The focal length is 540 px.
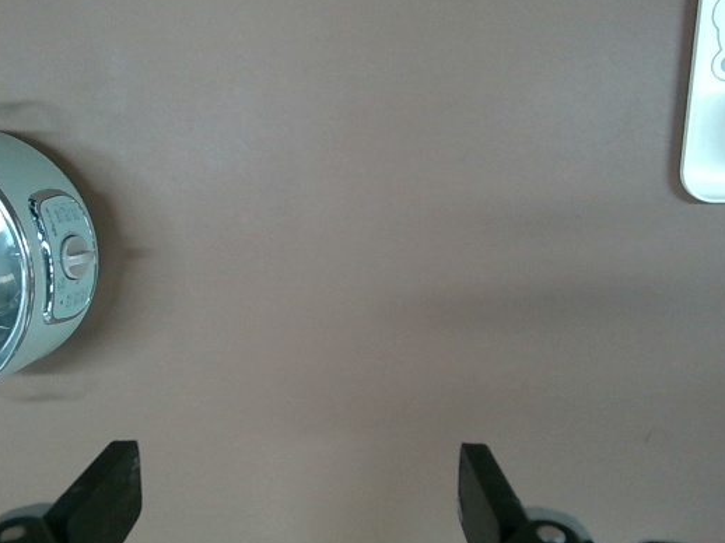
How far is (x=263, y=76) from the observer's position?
53.2cm

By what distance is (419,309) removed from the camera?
578mm

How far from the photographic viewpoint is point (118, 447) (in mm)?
142

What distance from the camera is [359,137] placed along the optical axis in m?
0.55

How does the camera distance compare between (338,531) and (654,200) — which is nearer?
(654,200)

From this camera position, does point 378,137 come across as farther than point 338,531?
No

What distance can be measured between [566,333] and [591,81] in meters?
0.26

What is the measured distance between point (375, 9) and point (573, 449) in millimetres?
509

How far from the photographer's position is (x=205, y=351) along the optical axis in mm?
583

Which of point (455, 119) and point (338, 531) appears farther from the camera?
point (338, 531)

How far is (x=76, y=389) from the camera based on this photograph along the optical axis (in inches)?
23.18

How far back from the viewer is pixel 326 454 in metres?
0.61

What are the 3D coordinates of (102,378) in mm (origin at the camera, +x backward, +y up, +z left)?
(-587, -119, 289)

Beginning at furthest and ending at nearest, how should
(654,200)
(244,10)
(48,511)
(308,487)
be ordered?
(308,487) → (654,200) → (244,10) → (48,511)

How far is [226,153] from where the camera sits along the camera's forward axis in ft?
1.79

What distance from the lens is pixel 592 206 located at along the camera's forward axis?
56.1cm

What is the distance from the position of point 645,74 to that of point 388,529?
21.81 inches

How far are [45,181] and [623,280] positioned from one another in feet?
1.90

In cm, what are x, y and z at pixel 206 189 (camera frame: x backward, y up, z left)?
(-55.1, 8.4, 16.1)

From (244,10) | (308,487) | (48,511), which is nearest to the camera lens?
(48,511)

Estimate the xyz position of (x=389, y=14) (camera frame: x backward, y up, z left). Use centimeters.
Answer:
(-52.5, 24.9, -2.6)

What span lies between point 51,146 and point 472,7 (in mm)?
446

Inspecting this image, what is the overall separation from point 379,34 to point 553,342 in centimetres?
36.3
